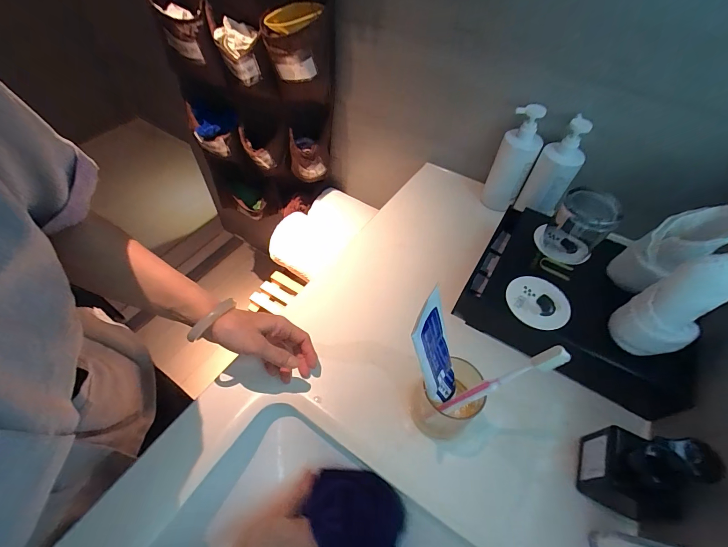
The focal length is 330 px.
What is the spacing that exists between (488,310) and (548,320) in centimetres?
8.4

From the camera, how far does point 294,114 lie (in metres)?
0.81

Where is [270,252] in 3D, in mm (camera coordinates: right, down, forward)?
(-247, -55, 878)

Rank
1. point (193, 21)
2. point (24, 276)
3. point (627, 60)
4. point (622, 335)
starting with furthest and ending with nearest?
point (193, 21), point (627, 60), point (622, 335), point (24, 276)

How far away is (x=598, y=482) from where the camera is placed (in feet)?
1.16

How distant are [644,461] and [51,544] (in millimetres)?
632

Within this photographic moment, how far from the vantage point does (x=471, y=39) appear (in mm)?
513

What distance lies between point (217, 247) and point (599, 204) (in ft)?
5.50

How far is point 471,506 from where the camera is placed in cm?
38.0

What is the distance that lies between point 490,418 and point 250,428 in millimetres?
321

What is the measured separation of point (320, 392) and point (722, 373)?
47.2 cm

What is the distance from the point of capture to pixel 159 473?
41.2 centimetres

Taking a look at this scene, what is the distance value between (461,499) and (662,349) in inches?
11.47

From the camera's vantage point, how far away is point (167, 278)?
0.37 meters

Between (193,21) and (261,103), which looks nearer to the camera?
(193,21)

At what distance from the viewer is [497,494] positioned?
39.0 cm

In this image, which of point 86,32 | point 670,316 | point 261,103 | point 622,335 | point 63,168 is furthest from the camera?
point 86,32

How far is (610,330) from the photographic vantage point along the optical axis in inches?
16.46

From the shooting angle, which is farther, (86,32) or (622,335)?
(86,32)

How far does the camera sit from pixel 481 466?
405 millimetres

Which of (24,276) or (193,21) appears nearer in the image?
(24,276)

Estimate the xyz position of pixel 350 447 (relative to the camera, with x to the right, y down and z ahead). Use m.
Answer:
(-0.016, 0.213, 0.406)

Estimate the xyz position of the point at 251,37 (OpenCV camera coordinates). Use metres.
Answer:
(-0.224, -0.467, 0.658)
